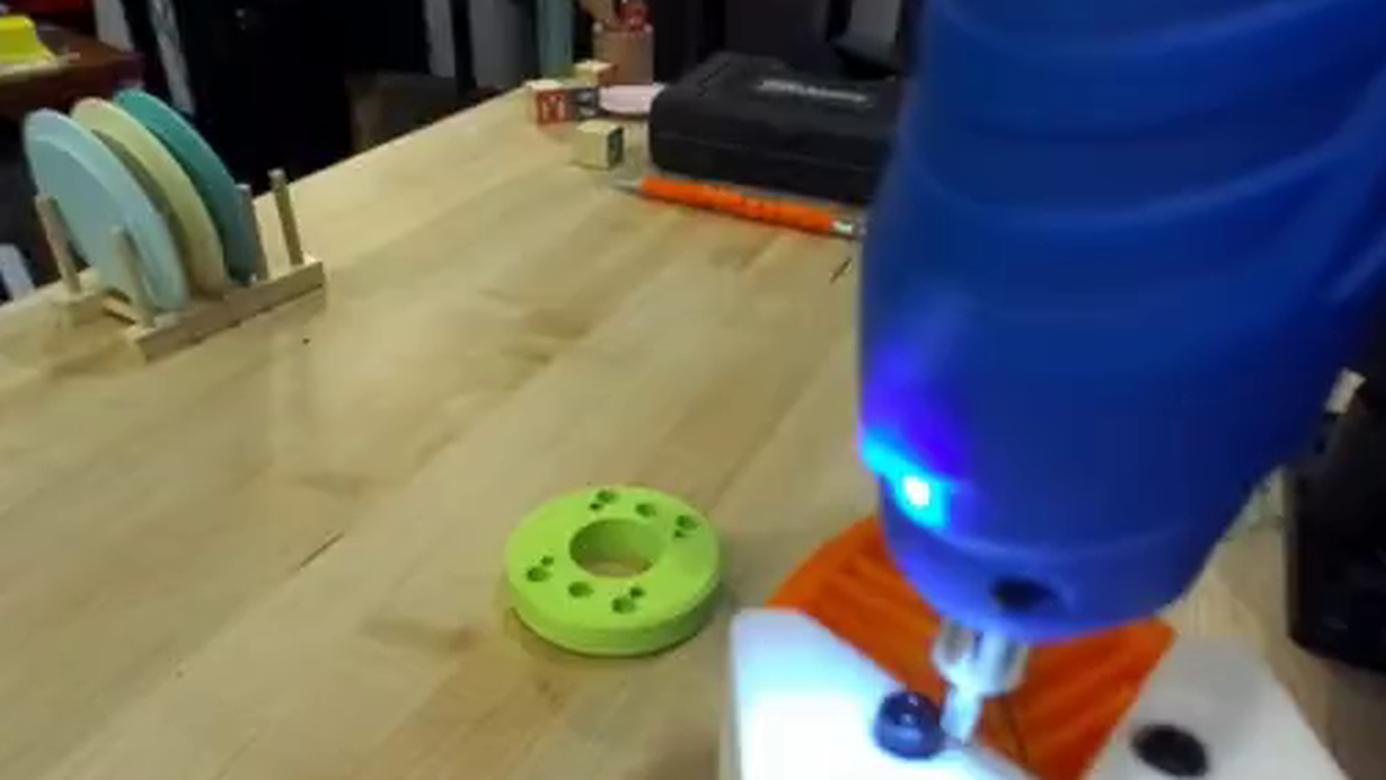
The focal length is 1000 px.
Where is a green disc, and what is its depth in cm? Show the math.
Position in the image: (615, 549)
Endpoints: (508, 570), (720, 570)
Span in pixels = 720 - 508 = 212 px
Physical span: about 8.5 cm
Distance from the camera = focal length * physical span / span in pixels = 1000 * 8.5 / 212 = 40.1 cm
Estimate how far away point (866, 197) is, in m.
0.779
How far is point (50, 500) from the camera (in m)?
0.454
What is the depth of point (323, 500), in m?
0.462
